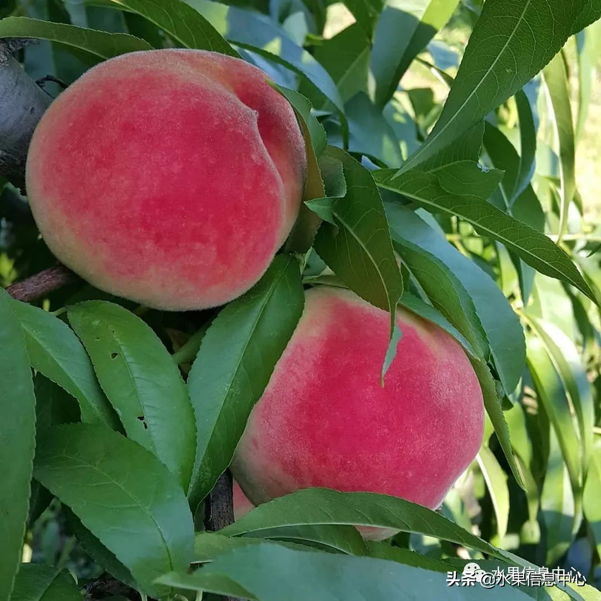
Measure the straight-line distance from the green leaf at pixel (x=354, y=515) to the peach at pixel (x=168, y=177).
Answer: 11.2 centimeters
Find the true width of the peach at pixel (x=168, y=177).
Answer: 8.3 centimeters
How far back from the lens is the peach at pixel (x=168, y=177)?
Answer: 28.4 centimeters
